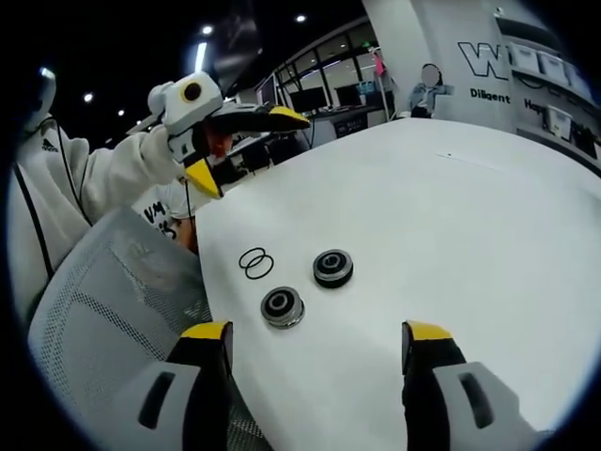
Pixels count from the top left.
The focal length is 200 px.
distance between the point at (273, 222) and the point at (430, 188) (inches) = 11.2
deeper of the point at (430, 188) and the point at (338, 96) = point at (338, 96)
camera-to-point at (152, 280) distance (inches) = 8.2
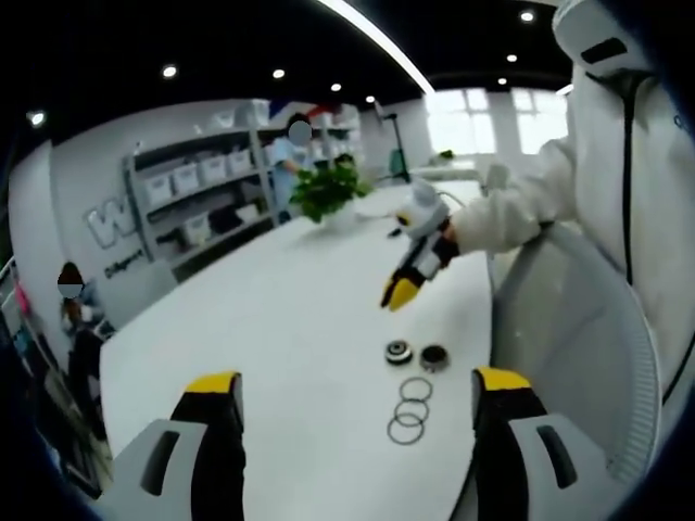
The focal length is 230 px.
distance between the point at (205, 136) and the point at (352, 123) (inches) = 127.4
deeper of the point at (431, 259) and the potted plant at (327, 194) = potted plant at (327, 194)
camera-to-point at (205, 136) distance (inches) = 67.1
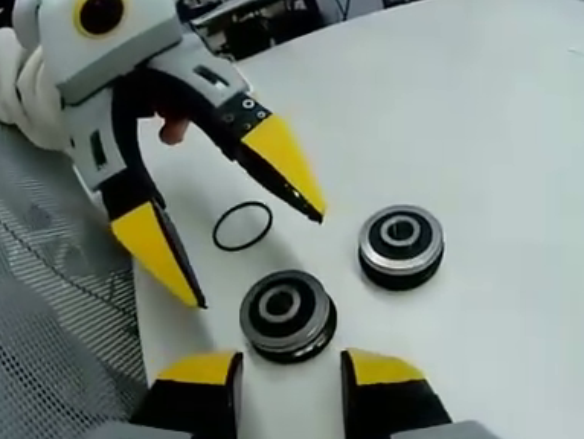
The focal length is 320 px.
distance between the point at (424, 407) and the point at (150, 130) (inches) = 18.9
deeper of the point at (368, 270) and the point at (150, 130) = point at (150, 130)
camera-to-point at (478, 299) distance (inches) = 5.1
